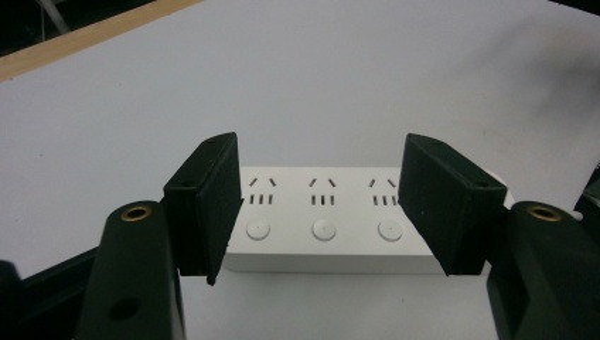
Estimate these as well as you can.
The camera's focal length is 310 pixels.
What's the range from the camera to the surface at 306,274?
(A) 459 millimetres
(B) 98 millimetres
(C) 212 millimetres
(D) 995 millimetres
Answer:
C
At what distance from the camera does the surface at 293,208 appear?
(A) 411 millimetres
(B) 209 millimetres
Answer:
B
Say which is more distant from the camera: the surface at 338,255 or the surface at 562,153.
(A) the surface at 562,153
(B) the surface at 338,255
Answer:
A
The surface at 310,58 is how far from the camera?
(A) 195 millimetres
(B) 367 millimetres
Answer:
B
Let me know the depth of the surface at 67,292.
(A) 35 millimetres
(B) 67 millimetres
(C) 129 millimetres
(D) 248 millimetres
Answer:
B
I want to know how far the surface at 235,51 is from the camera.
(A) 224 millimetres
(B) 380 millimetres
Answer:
B
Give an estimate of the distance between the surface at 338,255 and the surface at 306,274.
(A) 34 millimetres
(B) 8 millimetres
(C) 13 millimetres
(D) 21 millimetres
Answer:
A
